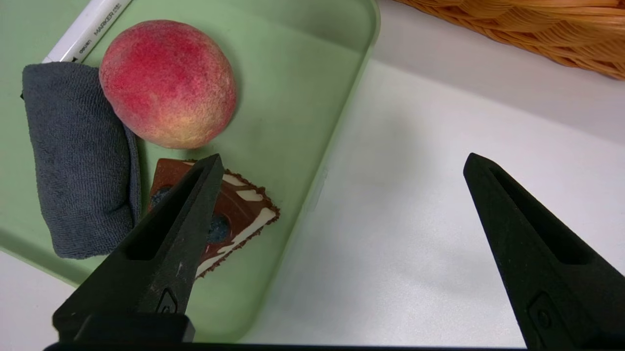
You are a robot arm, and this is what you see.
With the gripper camera view in mind, would the peach be narrower than 3cm?
=> No.
Using the orange basket at (567, 29) as the anchor, say whether the cake slice is right or left of it in the image.
=> left
Where is the orange basket at (567, 29) relative to the peach in the image, left or right?
=> right
To put the orange basket at (567, 29) where the green tray at (296, 43) is, should it go right or left in the photo?
=> left
